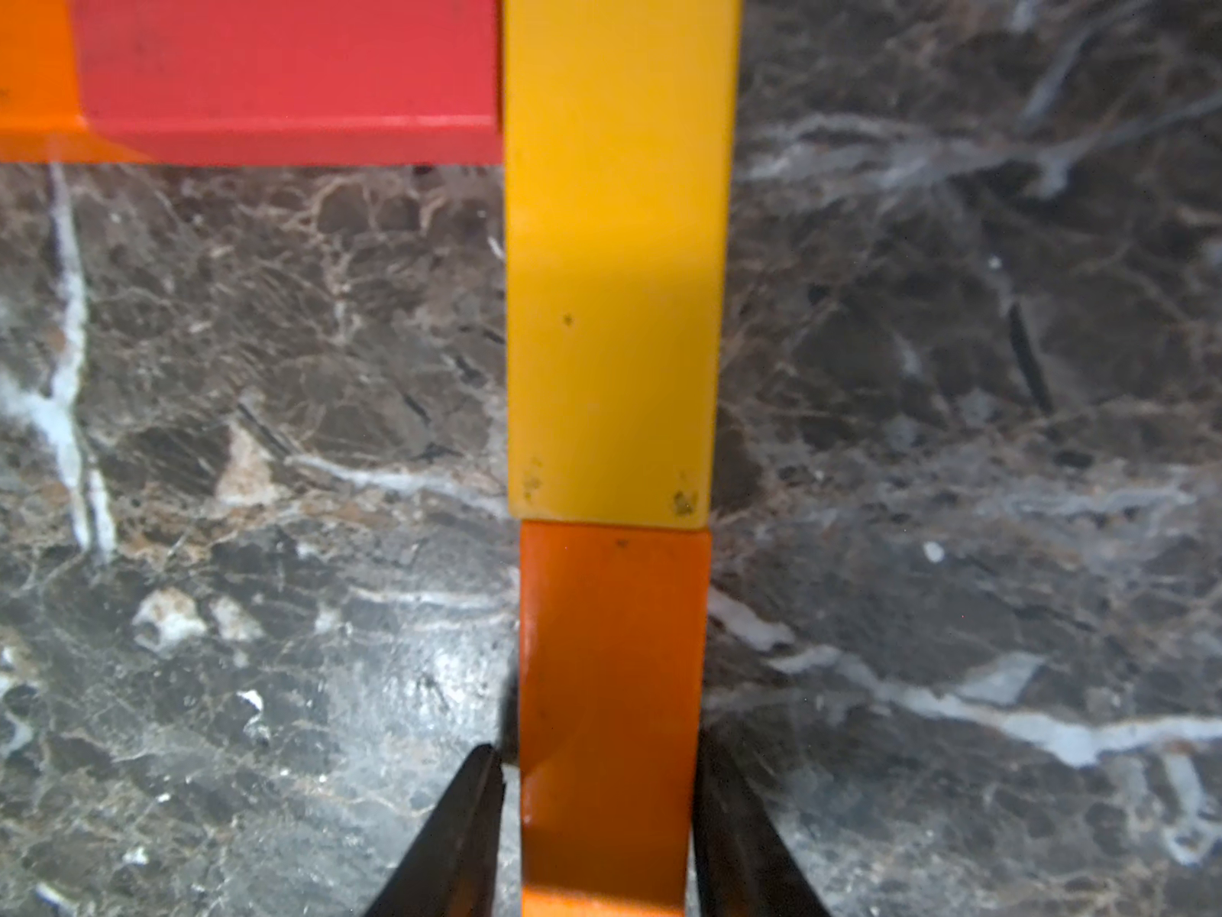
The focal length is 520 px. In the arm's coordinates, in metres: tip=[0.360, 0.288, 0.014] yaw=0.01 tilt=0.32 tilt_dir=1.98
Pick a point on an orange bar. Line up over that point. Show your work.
Orange bar: at (613, 675)
Where the gripper would land: (595, 764)
Gap right in the image: about 0.004 m
Gap up in the image: about 0.023 m
Image right, in the arm's axes = (cos(yaw), sin(yaw)) = (cos(0.01), sin(0.01)) = (1.000, 0.010)
Image up, in the arm's axes = (-sin(yaw), cos(yaw)) = (-0.010, 1.000)
Move = gap right * image right + gap up * image up = 0.004 * (1.000, 0.010) + 0.023 * (-0.010, 1.000) = (0.004, 0.023) m
Goal = tip + move = (0.360, 0.288) + (0.004, 0.023) = (0.364, 0.311) m
Length of the move = sqrt(0.004^2 + 0.023^2) = 0.023 m
Lined up to begin with (within 0.02 m)? 0.023 >= 0.02, so no
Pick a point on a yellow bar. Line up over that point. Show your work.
Yellow bar: at (617, 277)
Where the gripper would land: (595, 764)
Gap right in the image: about 0.005 m
Gap up in the image: about 0.078 m
Image right, in the arm's axes = (cos(yaw), sin(yaw)) = (cos(0.01), sin(0.01)) = (1.000, 0.010)
Image up, in the arm's axes = (-sin(yaw), cos(yaw)) = (-0.010, 1.000)
Move = gap right * image right + gap up * image up = 0.005 * (1.000, 0.010) + 0.078 * (-0.010, 1.000) = (0.004, 0.078) m
Goal = tip + move = (0.360, 0.288) + (0.004, 0.078) = (0.364, 0.366) m
Length of the move = sqrt(0.004^2 + 0.078^2) = 0.078 m
Lined up to begin with (within 0.02 m)? 0.078 >= 0.02, so no
